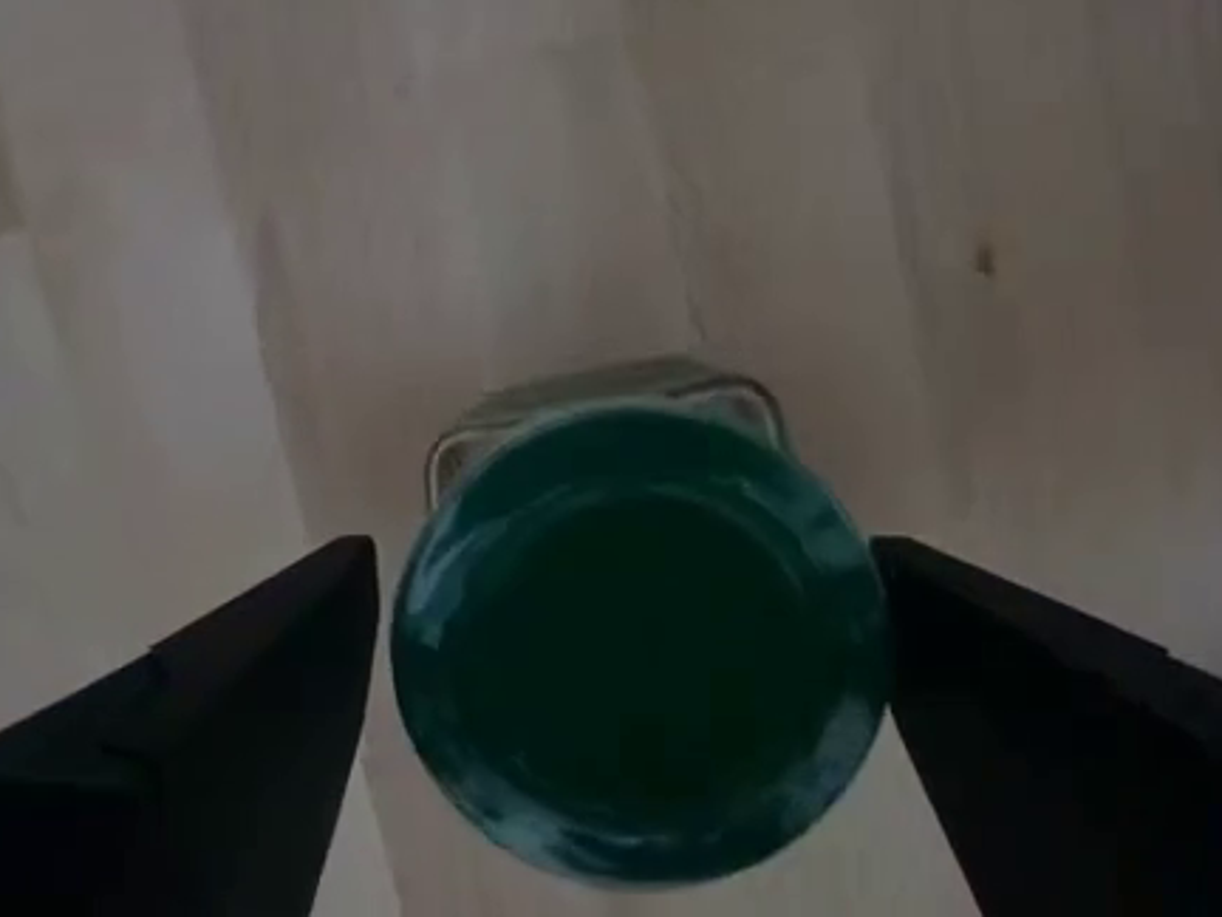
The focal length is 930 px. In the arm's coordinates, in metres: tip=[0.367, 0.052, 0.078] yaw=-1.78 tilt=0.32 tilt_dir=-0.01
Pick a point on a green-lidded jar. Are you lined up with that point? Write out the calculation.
Green-lidded jar: pixel (637, 624)
Going straight down, the gripper lands at: (625, 569)
Gap right in the picture ≈ 0.000 m
Gap up in the picture ≈ 0.002 m
Picture right, in the arm's axes = (cos(yaw), sin(yaw)) = (cos(-1.78), sin(-1.78)) = (-0.208, -0.978)
Picture up, in the arm's axes = (-sin(yaw), cos(yaw)) = (0.978, -0.208)
Move = gap right · picture right + gap up · picture up = 0.000 · (-0.208, -0.978) + 0.002 · (0.978, -0.208) = (0.002, 0.000) m
Target = tip + move = (0.367, 0.052) + (0.002, 0.000) = (0.369, 0.052) m
Length of the move = √(0.002² + 0.000²) = 0.002 m
Lined up (within 0.02 m)? 0.002 < 0.02, so yes
